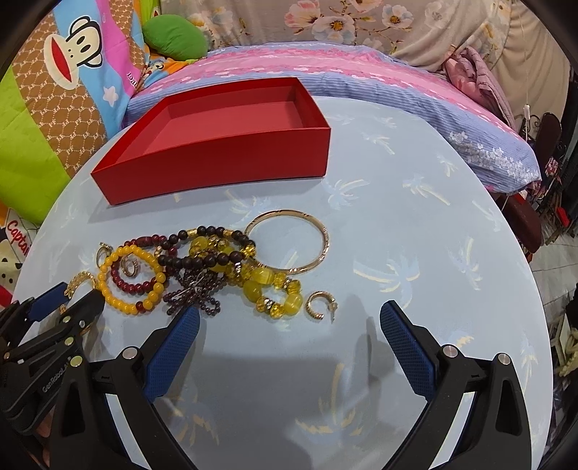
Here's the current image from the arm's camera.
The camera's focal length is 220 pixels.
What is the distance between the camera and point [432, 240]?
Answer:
0.160 metres
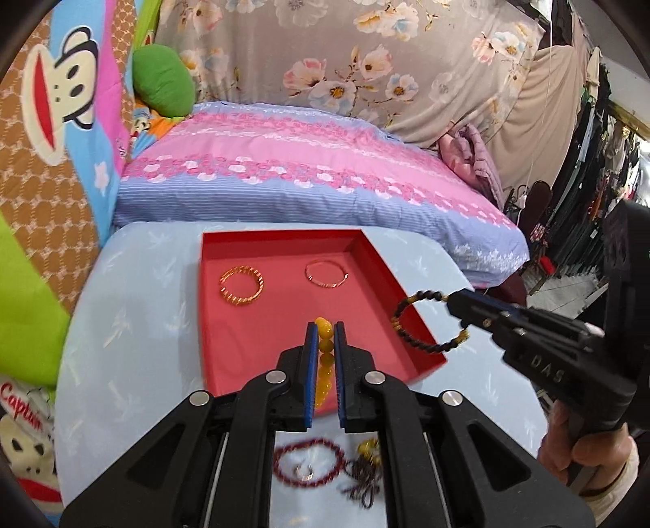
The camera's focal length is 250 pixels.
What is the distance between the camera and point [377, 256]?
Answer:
0.356 metres
